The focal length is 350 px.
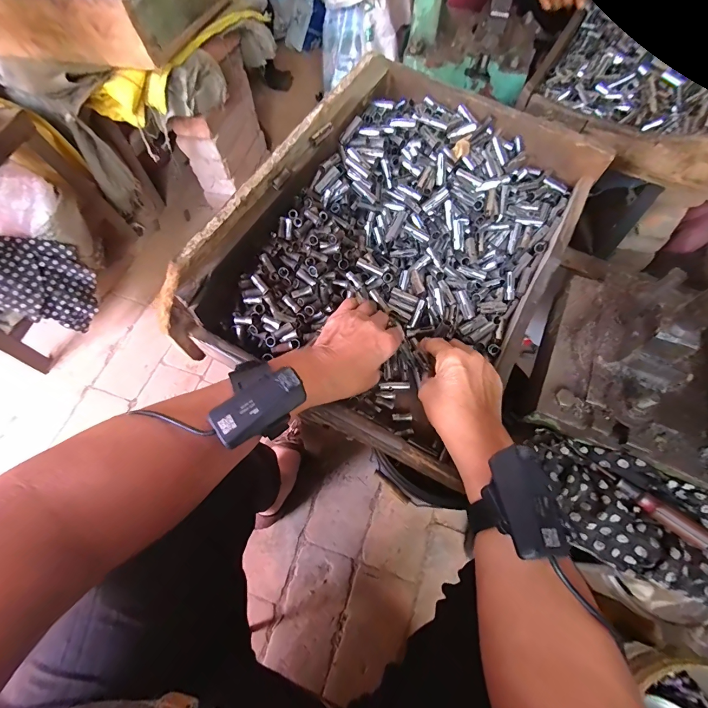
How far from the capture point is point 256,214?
0.397m

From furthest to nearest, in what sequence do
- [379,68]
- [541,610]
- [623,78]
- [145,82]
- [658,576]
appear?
[145,82], [623,78], [379,68], [658,576], [541,610]

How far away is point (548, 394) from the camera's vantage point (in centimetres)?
39.7

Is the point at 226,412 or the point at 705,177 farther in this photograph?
the point at 705,177

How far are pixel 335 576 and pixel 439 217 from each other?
66.9 centimetres

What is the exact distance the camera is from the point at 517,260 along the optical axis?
47.8 cm

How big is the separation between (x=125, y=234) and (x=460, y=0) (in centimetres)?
105.2

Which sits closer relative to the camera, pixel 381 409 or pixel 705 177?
pixel 381 409

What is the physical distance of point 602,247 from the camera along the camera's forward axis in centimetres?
74.7

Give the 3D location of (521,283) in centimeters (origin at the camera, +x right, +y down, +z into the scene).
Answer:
(22.1, -9.3, 46.6)

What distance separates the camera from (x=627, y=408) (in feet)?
1.189

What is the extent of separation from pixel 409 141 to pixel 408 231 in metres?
0.122

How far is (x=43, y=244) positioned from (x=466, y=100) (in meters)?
0.826

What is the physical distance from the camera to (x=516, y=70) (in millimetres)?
608

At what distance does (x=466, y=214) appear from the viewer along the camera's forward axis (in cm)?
48.1

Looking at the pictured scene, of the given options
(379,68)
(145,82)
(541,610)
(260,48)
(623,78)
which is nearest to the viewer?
(541,610)

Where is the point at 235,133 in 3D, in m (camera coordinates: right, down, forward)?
(-0.348, -0.648, 1.038)

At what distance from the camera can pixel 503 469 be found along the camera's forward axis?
0.258 metres

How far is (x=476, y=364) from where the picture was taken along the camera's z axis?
0.345 meters

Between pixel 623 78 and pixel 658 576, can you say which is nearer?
pixel 658 576

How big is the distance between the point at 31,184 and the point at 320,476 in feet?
2.688

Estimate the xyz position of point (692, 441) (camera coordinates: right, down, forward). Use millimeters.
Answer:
(353, 91, 369)

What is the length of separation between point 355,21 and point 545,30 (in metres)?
0.552
